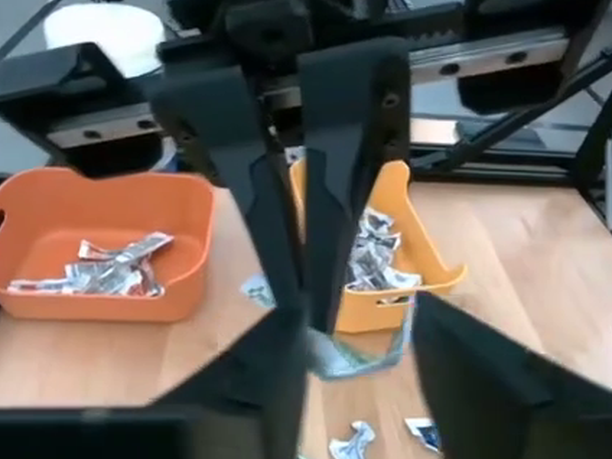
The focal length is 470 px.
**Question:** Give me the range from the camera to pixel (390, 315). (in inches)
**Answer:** 16.2 in

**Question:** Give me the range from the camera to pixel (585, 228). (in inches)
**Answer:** 24.3 in

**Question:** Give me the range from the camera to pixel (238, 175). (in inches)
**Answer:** 5.2 in

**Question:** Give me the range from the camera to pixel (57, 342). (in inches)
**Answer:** 16.4 in

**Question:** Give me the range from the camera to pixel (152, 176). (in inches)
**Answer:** 18.8 in

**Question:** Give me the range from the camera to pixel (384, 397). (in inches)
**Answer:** 16.2 in

